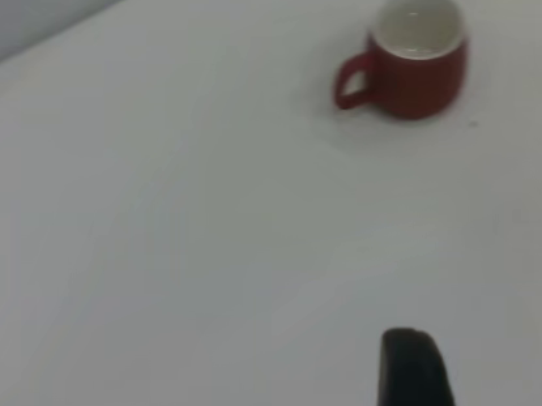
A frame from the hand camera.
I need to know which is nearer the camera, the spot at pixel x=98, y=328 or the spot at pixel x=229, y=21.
The spot at pixel x=98, y=328 is the nearer one.

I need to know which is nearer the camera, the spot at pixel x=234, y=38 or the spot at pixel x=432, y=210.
The spot at pixel x=432, y=210 is the nearer one.

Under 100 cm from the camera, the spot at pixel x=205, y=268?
yes

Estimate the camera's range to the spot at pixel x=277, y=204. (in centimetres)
Somewhere near 69.8 cm.

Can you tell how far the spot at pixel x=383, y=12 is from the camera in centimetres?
Somewhere near 66.6 cm.

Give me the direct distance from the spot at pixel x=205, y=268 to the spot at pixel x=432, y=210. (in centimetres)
Somewhere around 19.9 cm.

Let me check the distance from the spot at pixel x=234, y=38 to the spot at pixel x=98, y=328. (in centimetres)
My estimate is 31.5 cm.

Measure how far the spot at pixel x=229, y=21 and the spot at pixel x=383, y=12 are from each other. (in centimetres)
About 19.3 cm, straight-line.

